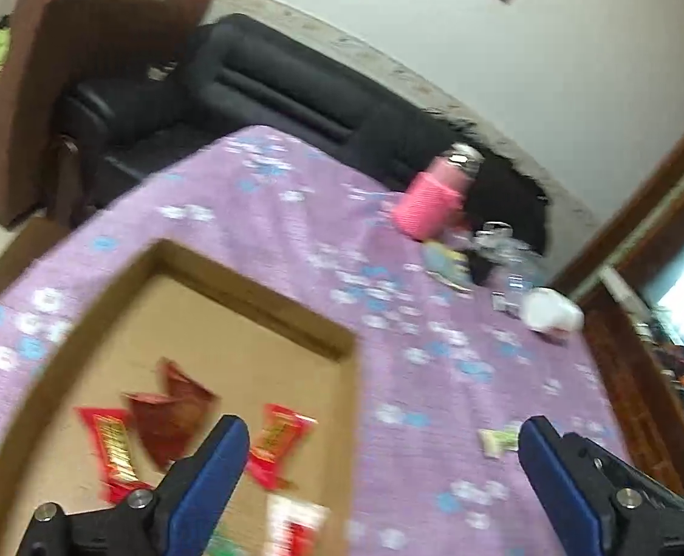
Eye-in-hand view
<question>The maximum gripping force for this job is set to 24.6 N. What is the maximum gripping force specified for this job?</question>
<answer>24.6 N</answer>
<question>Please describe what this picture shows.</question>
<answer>The picture shows a table covered with a purple floral cloth, bearing an open cardboard box with small wrapped items and several other objects, with a black sofa behind it and two gripper fingers in the foreground.</answer>
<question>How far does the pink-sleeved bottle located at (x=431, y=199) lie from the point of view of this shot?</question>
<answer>625 millimeters</answer>
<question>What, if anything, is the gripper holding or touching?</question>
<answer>The gripper does not appear to be holding anything.</answer>
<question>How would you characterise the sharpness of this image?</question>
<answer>Somewhat blurry.</answer>
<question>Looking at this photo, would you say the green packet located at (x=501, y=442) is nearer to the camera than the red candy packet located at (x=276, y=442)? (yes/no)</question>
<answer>No</answer>
